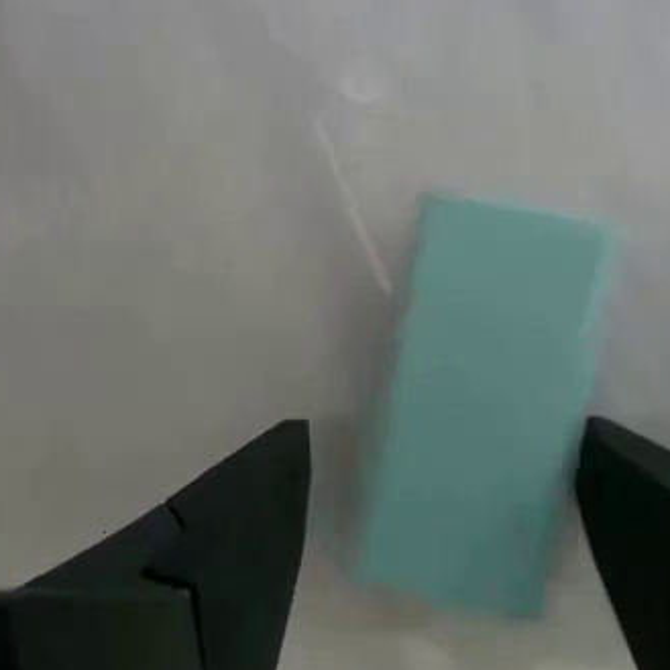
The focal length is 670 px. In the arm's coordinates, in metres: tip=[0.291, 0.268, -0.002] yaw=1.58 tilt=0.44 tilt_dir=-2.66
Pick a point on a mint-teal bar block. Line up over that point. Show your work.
Mint-teal bar block: at (481, 389)
Where the gripper would land: (461, 459)
Gap right in the image ~ 0.004 m
Gap up in the image ~ 0.012 m
Image right, in the arm's axes = (cos(yaw), sin(yaw)) = (cos(1.58), sin(1.58)) = (-0.009, 1.000)
Image up, in the arm's axes = (-sin(yaw), cos(yaw)) = (-1.000, -0.009)
Move = gap right * image right + gap up * image up = 0.004 * (-0.009, 1.000) + 0.012 * (-1.000, -0.009) = (-0.012, 0.004) m
Target = tip + move = (0.291, 0.268) + (-0.012, 0.004) = (0.279, 0.272) m
Distance to move = sqrt((-0.012)**2 + 0.004**2) = 0.013 m
Lined up before moving (within 0.02 m)? 0.013 < 0.02, so yes
